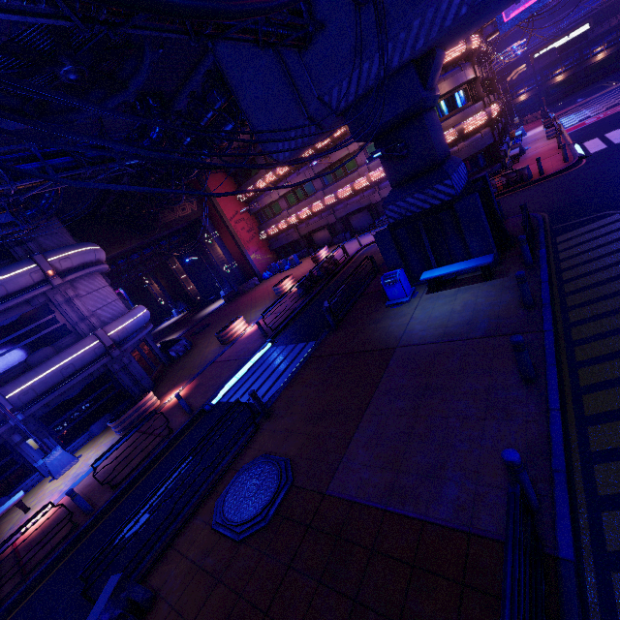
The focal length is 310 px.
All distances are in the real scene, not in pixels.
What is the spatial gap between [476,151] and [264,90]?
58.2 ft

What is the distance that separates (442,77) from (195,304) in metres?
38.1

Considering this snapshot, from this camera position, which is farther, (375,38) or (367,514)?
(375,38)

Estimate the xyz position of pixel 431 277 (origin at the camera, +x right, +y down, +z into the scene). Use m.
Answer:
(4.53, -1.21, 11.55)

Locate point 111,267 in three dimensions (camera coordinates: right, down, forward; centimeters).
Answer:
(-1886, -401, 2952)

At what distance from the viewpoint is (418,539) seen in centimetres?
486

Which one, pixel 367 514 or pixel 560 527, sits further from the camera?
pixel 367 514

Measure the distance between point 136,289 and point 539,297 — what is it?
56.3 metres

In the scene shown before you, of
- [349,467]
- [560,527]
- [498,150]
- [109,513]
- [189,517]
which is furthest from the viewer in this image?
[498,150]

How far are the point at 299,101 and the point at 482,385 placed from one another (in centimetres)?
1243

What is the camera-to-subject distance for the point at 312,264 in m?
29.2

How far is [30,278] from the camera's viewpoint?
15.3 m

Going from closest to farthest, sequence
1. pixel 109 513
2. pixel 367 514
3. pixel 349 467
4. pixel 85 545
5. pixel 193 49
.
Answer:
pixel 367 514 < pixel 349 467 < pixel 85 545 < pixel 109 513 < pixel 193 49

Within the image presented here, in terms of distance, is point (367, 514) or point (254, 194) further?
point (254, 194)

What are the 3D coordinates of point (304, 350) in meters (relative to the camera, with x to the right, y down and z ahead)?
(-0.24, 1.78, 13.69)

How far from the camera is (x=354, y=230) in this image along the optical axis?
31.2m

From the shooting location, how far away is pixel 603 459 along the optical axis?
475cm

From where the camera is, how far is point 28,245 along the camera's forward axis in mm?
15914

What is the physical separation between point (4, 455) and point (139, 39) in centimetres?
1820

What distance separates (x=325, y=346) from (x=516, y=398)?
287 inches

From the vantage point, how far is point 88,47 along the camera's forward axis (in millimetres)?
8711

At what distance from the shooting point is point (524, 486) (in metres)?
4.27

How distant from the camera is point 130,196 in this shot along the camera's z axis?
76.9 feet
